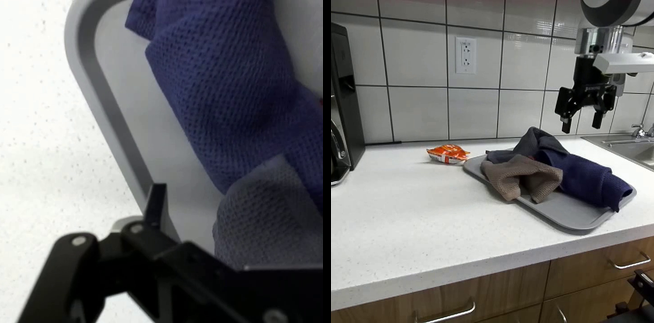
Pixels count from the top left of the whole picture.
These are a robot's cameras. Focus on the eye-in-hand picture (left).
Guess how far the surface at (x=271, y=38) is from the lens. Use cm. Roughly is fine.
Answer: It's about 21 cm away.
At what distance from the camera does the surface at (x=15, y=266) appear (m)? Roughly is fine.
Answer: Close to 0.42 m.
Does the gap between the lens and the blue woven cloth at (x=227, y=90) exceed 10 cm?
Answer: Yes.
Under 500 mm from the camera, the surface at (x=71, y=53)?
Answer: Yes.
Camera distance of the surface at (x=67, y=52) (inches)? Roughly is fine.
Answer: Estimated at 11 in.
